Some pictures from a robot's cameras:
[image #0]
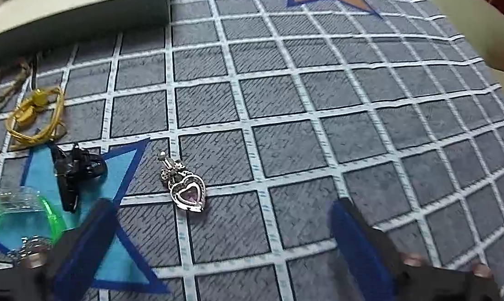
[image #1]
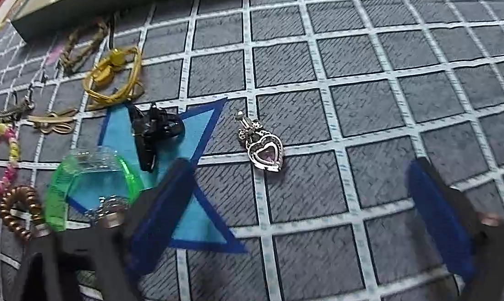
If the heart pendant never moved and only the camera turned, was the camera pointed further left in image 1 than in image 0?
yes
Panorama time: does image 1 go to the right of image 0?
no
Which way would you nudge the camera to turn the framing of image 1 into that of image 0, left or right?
right
